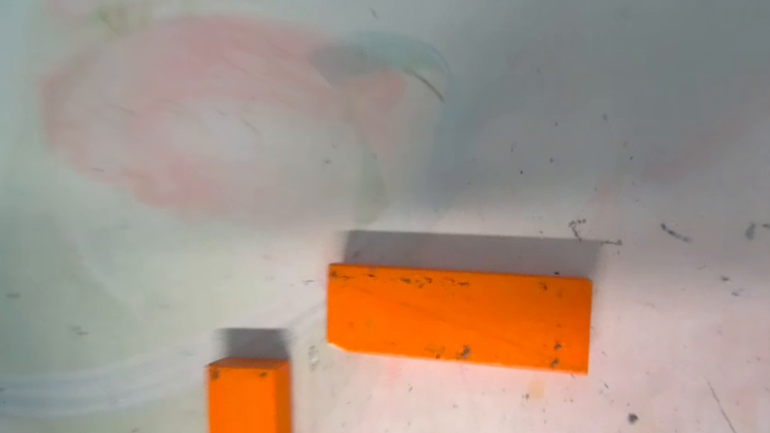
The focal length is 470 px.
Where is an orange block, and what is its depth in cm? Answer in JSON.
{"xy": [449, 315], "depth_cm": 15.7}
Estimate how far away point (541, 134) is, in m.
0.163
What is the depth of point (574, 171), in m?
0.161
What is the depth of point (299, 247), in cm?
18.5
